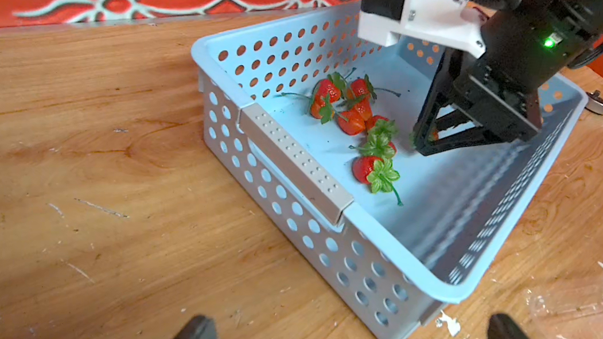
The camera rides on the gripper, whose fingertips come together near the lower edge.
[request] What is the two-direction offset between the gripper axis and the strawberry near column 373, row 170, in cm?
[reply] right by 1.8, down by 8.8
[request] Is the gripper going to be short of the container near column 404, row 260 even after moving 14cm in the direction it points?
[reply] no
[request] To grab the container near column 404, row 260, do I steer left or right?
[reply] right
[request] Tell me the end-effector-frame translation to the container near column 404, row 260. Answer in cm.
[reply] right by 2.4, down by 4.6, forward by 6.6
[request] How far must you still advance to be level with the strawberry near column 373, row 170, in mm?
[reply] 194
